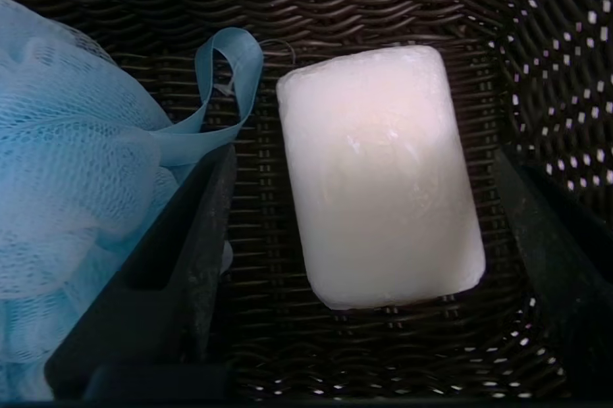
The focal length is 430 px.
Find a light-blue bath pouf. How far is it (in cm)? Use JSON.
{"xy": [16, 158], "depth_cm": 8.6}
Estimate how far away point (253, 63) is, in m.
0.167
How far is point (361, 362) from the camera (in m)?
0.164
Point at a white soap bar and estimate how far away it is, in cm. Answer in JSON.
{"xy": [381, 174], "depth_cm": 14.1}
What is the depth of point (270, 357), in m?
0.164
